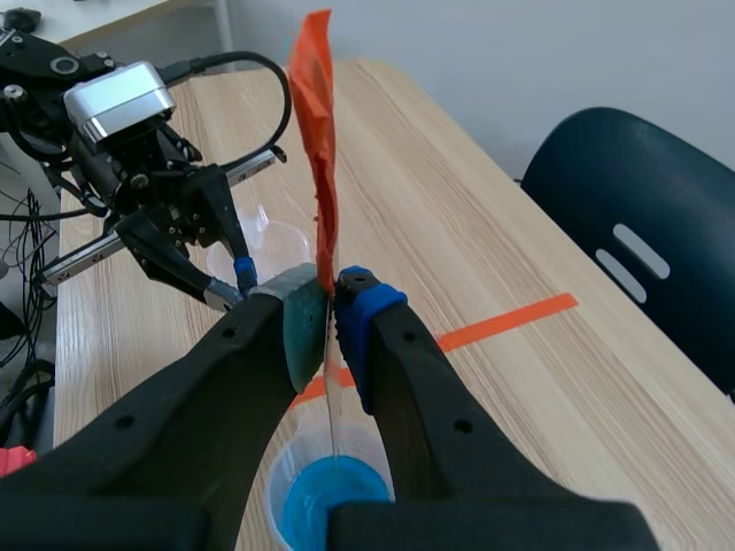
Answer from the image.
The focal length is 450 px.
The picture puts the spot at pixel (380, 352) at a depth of 9.2 cm.
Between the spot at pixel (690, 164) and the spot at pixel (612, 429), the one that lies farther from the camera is the spot at pixel (690, 164).
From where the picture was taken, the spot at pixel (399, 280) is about 52.0 cm away.
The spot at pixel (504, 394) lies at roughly 43.1 cm from the camera.
